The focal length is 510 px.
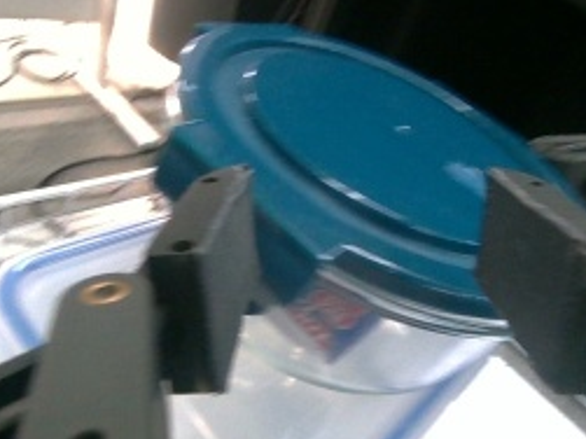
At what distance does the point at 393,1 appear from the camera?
1.267 m

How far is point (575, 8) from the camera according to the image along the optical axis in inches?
39.15

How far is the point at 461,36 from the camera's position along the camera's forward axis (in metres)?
1.166

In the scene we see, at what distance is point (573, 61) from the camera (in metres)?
1.013

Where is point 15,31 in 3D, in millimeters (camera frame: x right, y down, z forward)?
(-1054, -717, 2012)

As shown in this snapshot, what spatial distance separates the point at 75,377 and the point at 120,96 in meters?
2.028

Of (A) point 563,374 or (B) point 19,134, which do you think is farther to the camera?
(B) point 19,134

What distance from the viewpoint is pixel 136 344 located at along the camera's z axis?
0.067m

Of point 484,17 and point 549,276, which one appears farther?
point 484,17

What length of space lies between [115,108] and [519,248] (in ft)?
6.210

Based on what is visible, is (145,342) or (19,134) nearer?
(145,342)

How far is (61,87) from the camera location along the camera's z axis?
1.853m

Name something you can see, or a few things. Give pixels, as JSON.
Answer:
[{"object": "round container", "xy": [365, 162]}]

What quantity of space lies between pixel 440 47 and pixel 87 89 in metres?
1.277

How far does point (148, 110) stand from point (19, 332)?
1.916m

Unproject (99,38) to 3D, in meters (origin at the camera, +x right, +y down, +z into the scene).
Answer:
(-0.657, -0.618, 1.781)

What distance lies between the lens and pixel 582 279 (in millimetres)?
74

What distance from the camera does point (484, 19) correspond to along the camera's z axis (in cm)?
112.2
